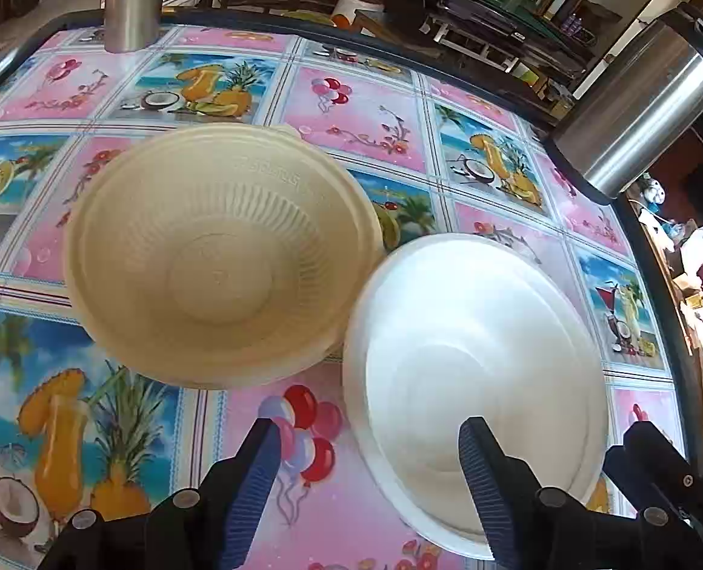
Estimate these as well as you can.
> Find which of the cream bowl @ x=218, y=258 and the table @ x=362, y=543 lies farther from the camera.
The cream bowl is more distant.
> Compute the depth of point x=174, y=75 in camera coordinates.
It's 273 mm away.
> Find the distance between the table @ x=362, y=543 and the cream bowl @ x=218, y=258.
I get 160 mm.
